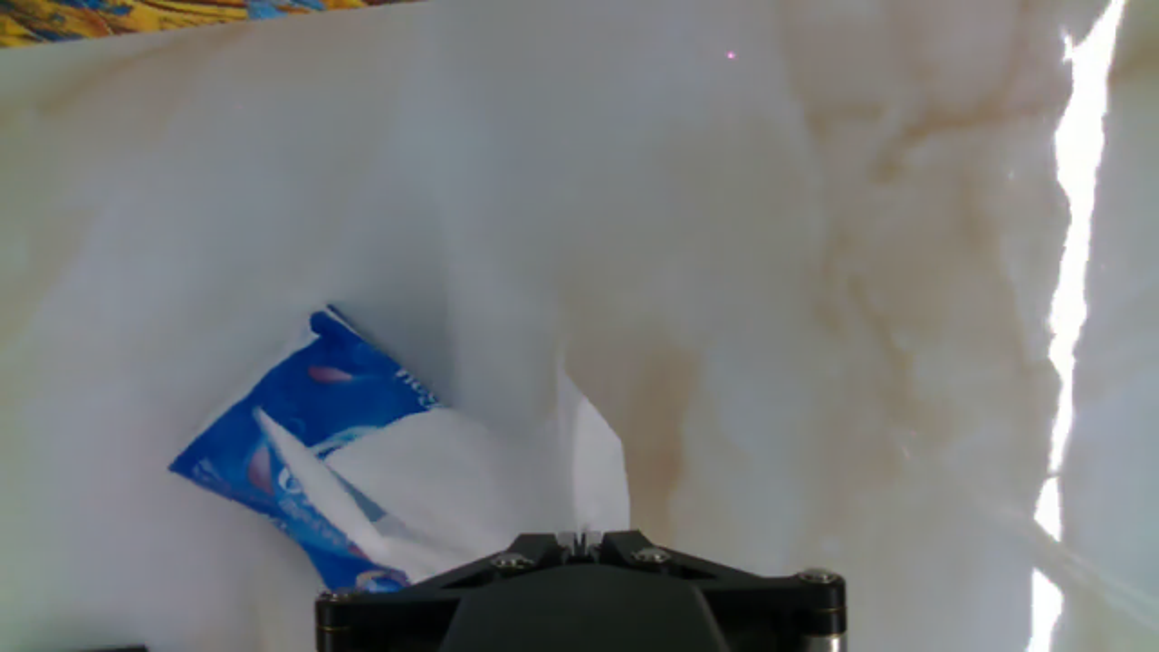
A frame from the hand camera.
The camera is 429 mm above the tabletop.
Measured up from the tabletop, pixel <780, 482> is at 0 mm.
